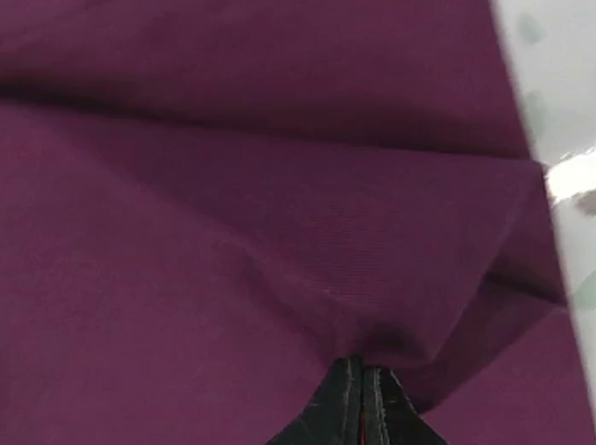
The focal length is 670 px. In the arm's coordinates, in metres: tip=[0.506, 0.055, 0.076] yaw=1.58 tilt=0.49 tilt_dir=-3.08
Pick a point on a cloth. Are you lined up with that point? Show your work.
Cloth: pixel (216, 162)
Spot straight below the gripper: (366, 327)
Gap right in the image ≈ -0.041 m
Gap up in the image ≈ 0.038 m
Image right, in the arm's axes = (cos(yaw), sin(yaw)) = (cos(1.58), sin(1.58)) = (-0.009, 1.000)
Image up, in the arm's axes = (-sin(yaw), cos(yaw)) = (-1.000, -0.009)
Move = gap right · image right + gap up · image up = -0.041 · (-0.009, 1.000) + 0.038 · (-1.000, -0.009) = (-0.038, -0.041) m
New position = tip + move = (0.506, 0.055) + (-0.038, -0.041) = (0.468, 0.014) m
Length of the move = √((-0.038)² + (-0.041)²) = 0.056 m
Lined up (within 0.02 m)? 0.056 ≥ 0.02, so no
